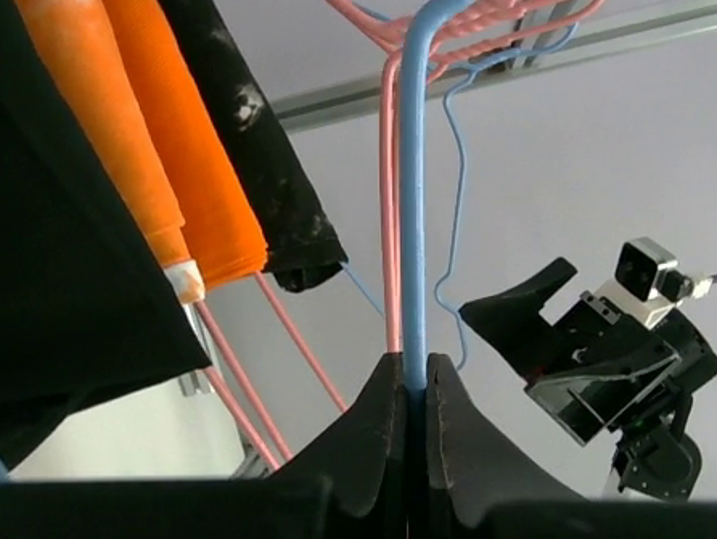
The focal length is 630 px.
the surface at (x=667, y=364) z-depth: 460 millimeters
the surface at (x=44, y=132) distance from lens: 220 millimeters
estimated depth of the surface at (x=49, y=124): 221 millimeters
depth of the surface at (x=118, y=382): 241 millimeters
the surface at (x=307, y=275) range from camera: 494 millimeters
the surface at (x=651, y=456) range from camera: 520 millimeters
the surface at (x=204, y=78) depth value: 433 millimeters
